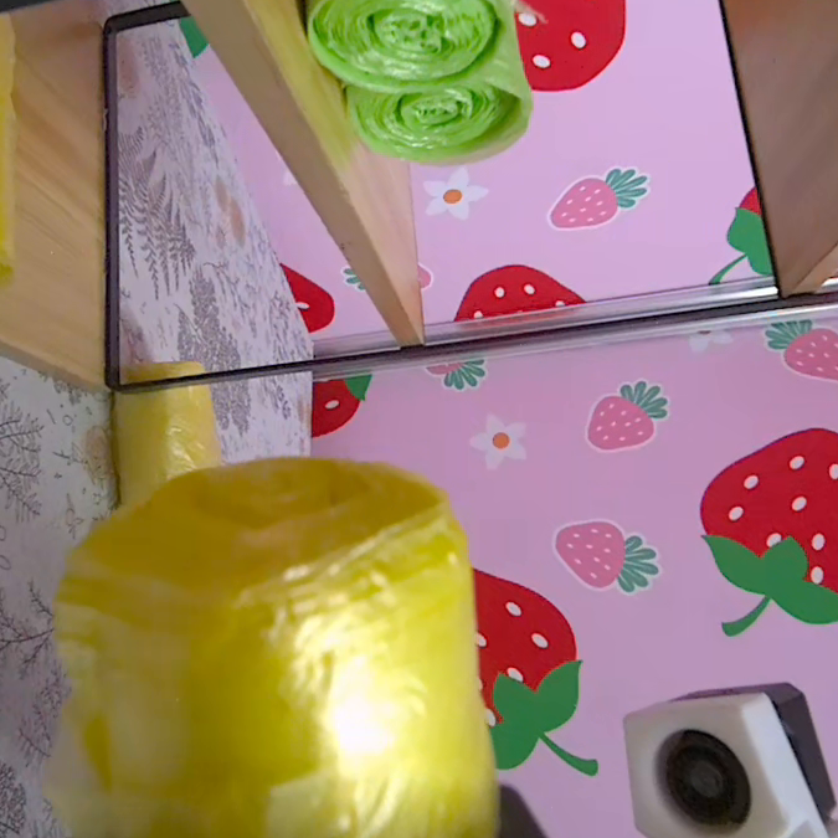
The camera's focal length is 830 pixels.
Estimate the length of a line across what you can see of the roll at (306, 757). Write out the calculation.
True size ~ 4.1 cm
Endpoints: (55, 757), (493, 757)
Size in the image = 493 - 55 = 438 px
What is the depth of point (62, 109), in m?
0.42
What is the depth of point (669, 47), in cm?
67.8
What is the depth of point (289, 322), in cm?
83.3
